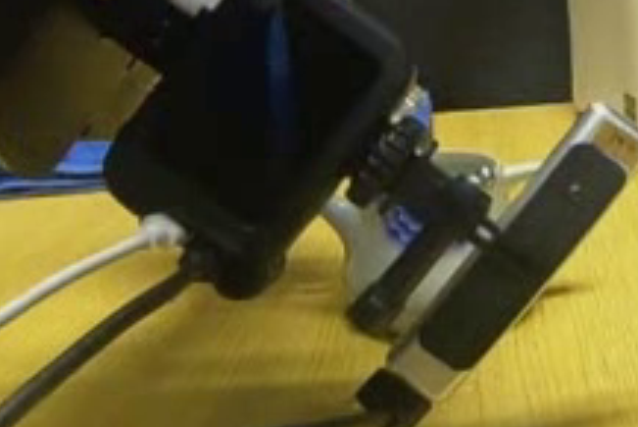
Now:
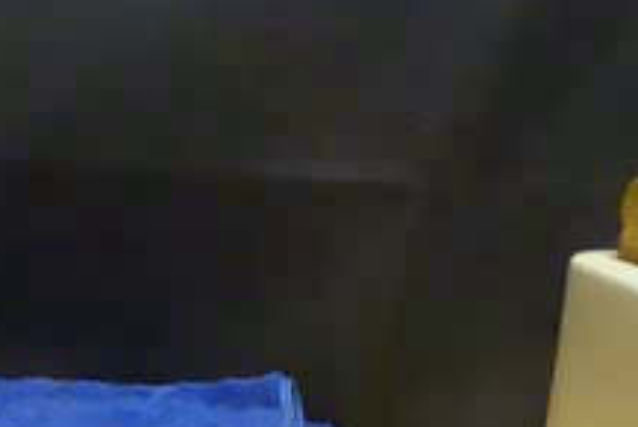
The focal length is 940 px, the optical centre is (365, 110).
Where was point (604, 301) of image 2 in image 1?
out of view
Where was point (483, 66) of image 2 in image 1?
out of view
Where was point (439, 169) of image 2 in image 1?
out of view
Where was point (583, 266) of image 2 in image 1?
out of view
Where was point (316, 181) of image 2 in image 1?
out of view
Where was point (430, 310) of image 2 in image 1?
out of view
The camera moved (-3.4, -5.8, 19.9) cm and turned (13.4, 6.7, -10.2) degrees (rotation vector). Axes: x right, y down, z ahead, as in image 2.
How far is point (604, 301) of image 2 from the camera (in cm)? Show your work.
In image 1: out of view, so can't triangulate
Estimated depth ≈ 43.3 cm
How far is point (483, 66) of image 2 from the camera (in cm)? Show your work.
In image 1: out of view, so can't triangulate
Estimated depth ≈ 54.7 cm
